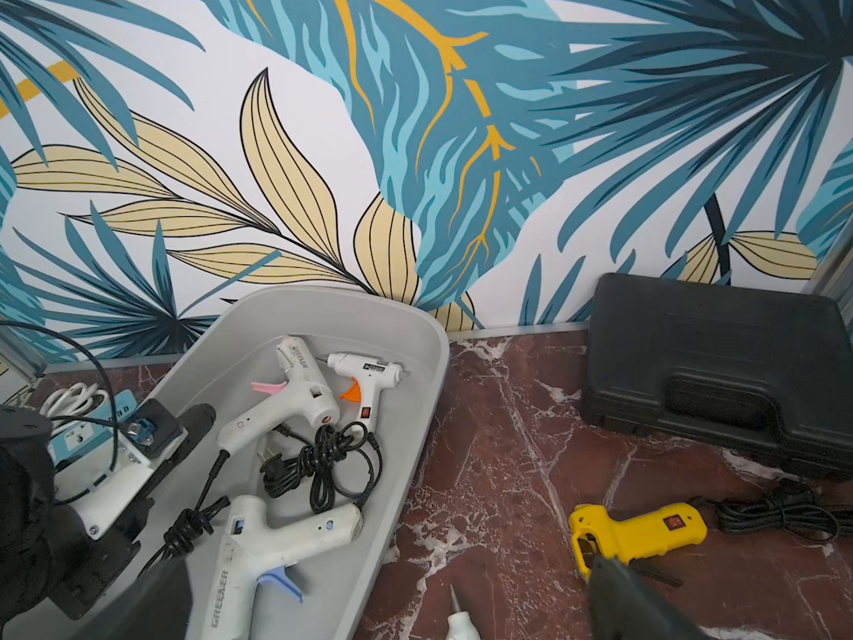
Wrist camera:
Question: How far left or right should I steer the arm to line up with the blue trigger? [cm] Positive means right.
Answer: -10.0

Question: Say how far the tool tip is from the yellow glue gun. [cm]
Answer: 37.9

Question: if the hand moves 37 cm straight ahead, does it still fall short of the blue trigger
Answer: no

